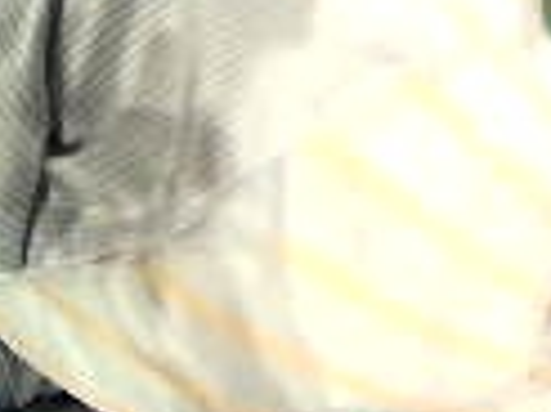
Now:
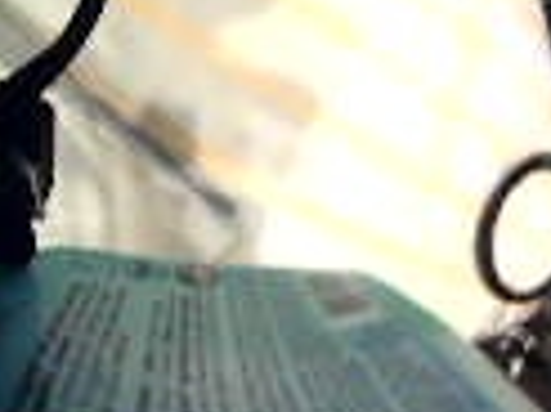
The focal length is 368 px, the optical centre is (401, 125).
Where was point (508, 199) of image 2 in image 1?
out of view
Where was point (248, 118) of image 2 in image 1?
out of view
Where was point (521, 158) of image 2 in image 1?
out of view
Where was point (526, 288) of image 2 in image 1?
out of view
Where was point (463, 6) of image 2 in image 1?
out of view
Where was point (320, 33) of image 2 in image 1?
out of view
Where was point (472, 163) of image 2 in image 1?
out of view
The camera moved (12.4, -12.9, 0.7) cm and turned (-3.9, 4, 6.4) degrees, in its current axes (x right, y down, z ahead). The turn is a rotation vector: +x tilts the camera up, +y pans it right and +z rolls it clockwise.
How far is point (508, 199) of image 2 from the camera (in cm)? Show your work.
In image 1: out of view, so can't triangulate
Depth ≈ 32.6 cm
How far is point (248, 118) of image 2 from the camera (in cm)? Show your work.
In image 1: out of view, so can't triangulate
Depth ≈ 22.9 cm
